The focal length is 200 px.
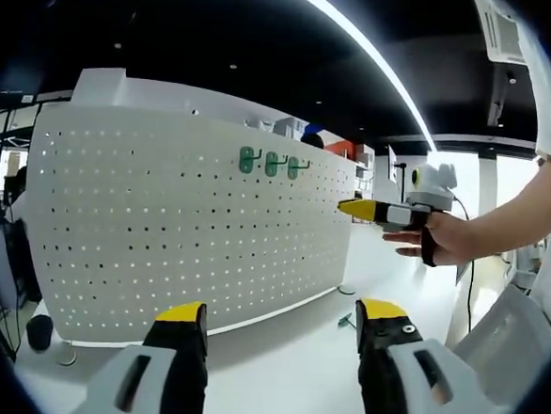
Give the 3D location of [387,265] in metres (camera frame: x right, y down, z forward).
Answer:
(0.478, 0.248, 0.725)

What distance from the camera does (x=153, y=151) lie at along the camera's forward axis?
22.8cm

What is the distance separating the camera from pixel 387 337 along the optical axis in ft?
0.20

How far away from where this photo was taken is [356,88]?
2.62 meters

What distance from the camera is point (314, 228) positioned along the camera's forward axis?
1.451 ft

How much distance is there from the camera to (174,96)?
220.3 centimetres

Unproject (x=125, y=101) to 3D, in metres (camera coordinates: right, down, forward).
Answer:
(-1.999, -1.416, 1.798)

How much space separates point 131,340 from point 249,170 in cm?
36.3

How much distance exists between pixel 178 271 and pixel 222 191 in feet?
0.47

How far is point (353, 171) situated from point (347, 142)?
4.31 m

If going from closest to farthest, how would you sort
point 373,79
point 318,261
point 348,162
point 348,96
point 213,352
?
point 213,352 < point 318,261 < point 348,162 < point 373,79 < point 348,96

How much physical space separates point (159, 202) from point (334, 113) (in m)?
3.89

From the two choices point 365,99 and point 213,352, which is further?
point 365,99

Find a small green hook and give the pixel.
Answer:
(347,322)

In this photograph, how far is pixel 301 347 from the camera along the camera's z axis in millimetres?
288

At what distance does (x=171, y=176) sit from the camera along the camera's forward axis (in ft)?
0.82

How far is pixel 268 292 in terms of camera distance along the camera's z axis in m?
0.38

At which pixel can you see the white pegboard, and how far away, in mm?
(164, 234), 250 mm

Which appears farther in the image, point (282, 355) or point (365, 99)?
point (365, 99)

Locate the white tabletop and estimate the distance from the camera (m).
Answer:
(286, 366), 0.240 m
